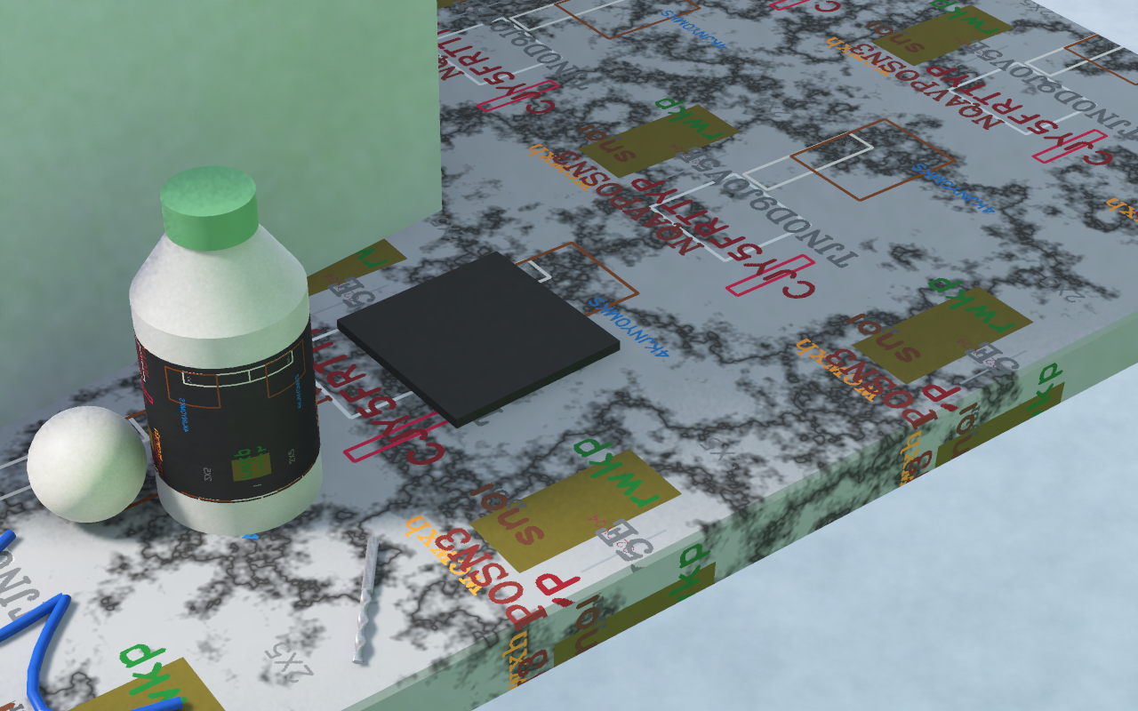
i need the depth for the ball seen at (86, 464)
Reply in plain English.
The camera is 645 mm from the ball seen at (86, 464).
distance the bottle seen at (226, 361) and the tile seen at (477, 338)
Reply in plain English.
Roughly 150 mm in a straight line.
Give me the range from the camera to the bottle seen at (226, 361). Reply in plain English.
622 mm.
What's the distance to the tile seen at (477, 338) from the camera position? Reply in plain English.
752 mm from the camera.
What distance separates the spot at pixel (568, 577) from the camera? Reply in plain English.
About 653 mm from the camera.
